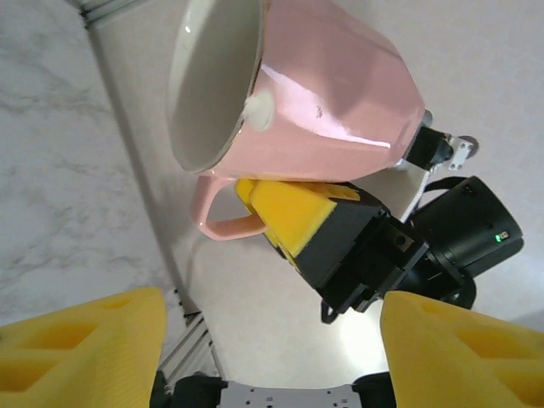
what correction lines the end effector up with the mug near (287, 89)? horizontal and vertical
right by 0.4 cm and up by 5.0 cm

how far ahead along the gripper direction is the mug
4.9 cm

